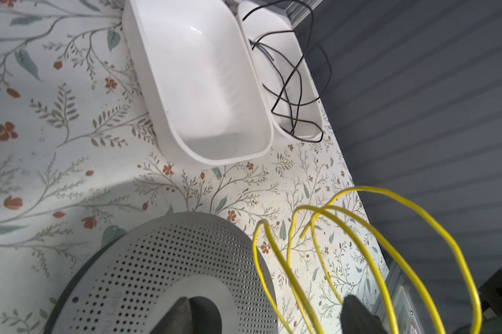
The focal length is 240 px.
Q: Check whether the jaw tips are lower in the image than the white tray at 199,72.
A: Yes.
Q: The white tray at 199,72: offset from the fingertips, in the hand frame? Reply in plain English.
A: To bring the fingertips to the white tray at 199,72, the gripper must move 4.0 inches left, 2.1 inches up and 13.4 inches forward.
